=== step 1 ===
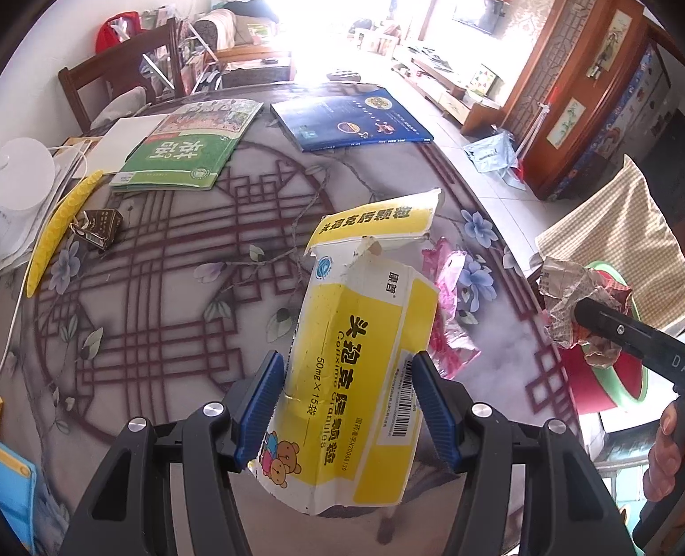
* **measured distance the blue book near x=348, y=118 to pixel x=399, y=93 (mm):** 2718
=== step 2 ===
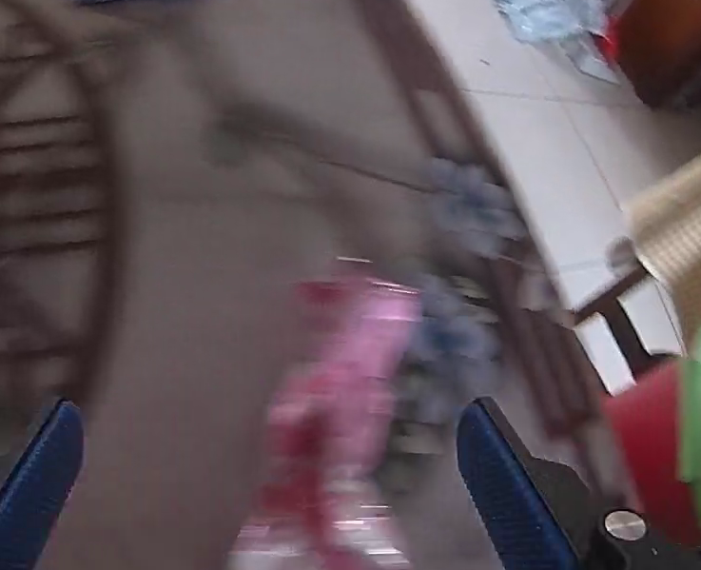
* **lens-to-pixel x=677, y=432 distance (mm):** 301
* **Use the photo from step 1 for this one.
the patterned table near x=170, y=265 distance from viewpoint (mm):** 248
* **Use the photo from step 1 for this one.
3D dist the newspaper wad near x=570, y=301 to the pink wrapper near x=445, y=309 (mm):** 116
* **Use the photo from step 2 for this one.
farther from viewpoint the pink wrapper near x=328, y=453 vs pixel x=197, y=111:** pixel x=197, y=111
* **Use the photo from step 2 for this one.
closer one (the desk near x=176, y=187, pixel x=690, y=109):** desk near x=176, y=187
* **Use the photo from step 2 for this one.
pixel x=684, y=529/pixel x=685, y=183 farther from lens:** pixel x=685, y=183
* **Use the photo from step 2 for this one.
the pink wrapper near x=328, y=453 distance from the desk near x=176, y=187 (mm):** 148
